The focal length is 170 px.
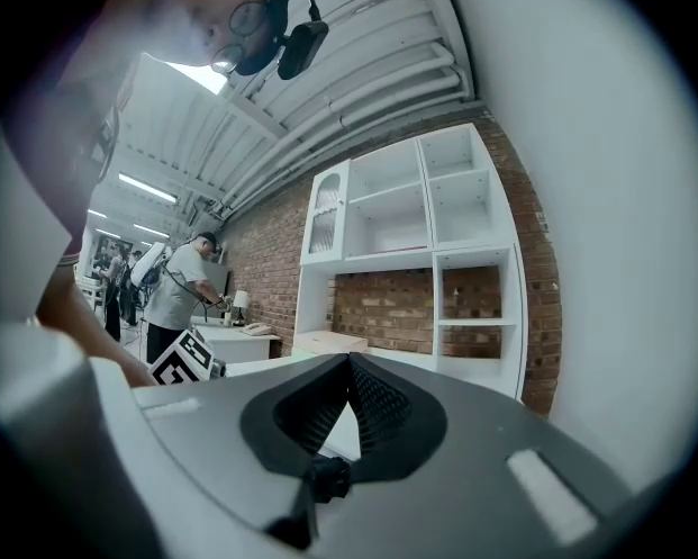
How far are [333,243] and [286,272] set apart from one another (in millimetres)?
901

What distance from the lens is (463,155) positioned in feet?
2.36

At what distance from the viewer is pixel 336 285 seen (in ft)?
3.90

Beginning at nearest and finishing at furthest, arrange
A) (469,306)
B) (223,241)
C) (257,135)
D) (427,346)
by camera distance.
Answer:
1. (469,306)
2. (427,346)
3. (257,135)
4. (223,241)

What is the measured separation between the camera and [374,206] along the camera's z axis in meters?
0.87

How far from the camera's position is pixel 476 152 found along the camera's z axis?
1.937ft

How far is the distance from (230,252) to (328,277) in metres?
2.44

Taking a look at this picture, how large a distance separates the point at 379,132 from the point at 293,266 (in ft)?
4.83

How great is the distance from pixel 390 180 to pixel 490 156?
681 mm

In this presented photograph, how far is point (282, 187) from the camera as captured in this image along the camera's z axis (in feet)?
6.54

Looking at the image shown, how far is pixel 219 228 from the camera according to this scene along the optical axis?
3384 mm

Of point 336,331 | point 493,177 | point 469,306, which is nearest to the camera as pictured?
point 493,177

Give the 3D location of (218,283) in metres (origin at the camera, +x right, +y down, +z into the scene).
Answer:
(-2.024, 0.082, 2.277)

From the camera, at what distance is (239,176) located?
2220mm

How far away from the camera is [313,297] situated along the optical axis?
102.4cm

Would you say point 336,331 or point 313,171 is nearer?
point 336,331

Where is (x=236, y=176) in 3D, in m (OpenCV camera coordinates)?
(-1.844, -1.675, 2.219)

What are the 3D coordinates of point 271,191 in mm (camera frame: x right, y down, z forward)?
(-1127, -1263, 2172)

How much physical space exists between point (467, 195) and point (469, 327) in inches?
25.22

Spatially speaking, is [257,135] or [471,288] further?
[257,135]

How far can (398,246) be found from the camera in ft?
3.00

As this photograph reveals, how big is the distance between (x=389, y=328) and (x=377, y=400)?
2.969ft
